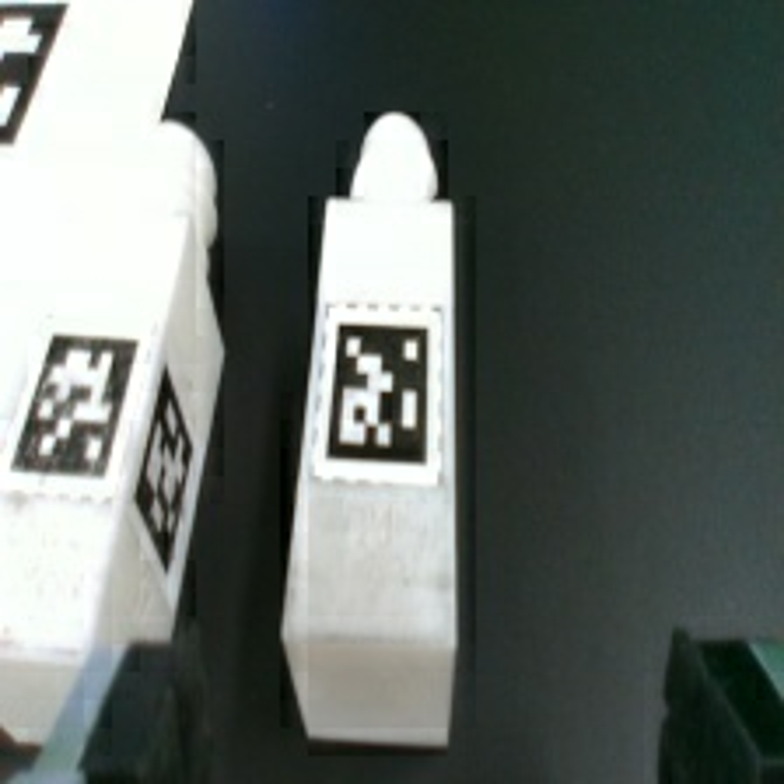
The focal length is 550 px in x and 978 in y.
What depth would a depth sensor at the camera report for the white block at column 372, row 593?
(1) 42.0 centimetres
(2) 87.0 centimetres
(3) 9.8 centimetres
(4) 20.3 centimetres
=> 3
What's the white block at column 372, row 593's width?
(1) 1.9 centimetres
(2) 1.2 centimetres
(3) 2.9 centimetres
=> 3
